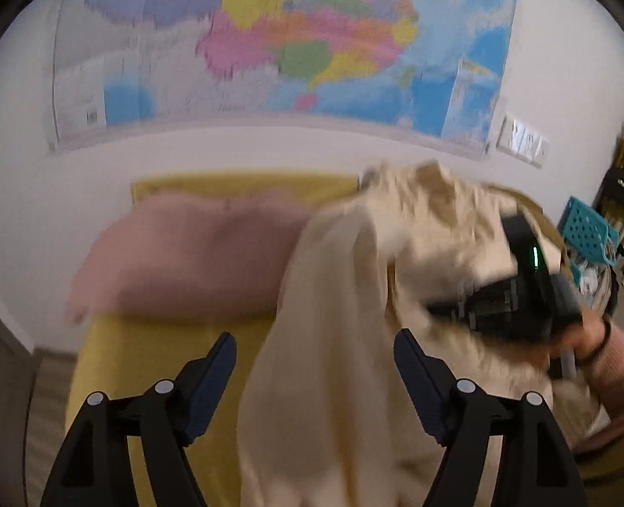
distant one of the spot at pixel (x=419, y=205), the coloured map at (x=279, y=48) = The spot at pixel (x=419, y=205)
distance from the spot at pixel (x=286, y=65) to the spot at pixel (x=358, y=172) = 9.3 inches
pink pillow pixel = (x=186, y=255)
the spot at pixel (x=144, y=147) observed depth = 14.0 inches
